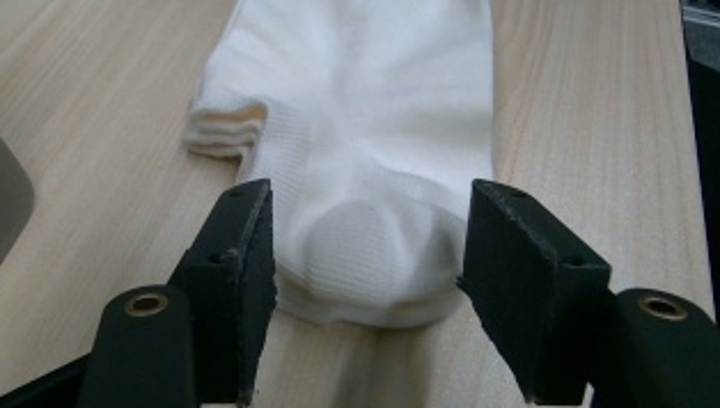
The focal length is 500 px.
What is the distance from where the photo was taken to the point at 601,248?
14.4cm

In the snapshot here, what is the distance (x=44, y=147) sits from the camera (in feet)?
0.47

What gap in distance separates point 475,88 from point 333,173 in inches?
2.23

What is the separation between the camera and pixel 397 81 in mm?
151

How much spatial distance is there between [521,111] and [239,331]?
0.419ft

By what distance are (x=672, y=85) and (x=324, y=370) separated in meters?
0.15

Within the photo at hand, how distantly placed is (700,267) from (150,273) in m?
0.15

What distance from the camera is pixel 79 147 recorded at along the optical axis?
0.478ft

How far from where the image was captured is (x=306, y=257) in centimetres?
12.1

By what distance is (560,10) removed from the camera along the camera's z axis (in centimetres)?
19.3

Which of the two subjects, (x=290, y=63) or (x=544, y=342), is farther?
(x=290, y=63)

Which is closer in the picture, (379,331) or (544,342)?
(544,342)

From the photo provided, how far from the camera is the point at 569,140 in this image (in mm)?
162

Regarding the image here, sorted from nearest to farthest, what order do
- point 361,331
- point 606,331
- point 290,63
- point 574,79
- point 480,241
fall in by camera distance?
1. point 606,331
2. point 480,241
3. point 361,331
4. point 290,63
5. point 574,79

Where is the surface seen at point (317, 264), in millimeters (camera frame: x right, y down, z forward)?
(-11, 15, 122)

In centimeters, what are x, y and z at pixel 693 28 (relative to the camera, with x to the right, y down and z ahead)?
(76.8, -40.7, 118.0)

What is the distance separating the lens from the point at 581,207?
15.0 centimetres

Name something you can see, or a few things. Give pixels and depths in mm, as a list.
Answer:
- white sock (370, 106): 147 mm
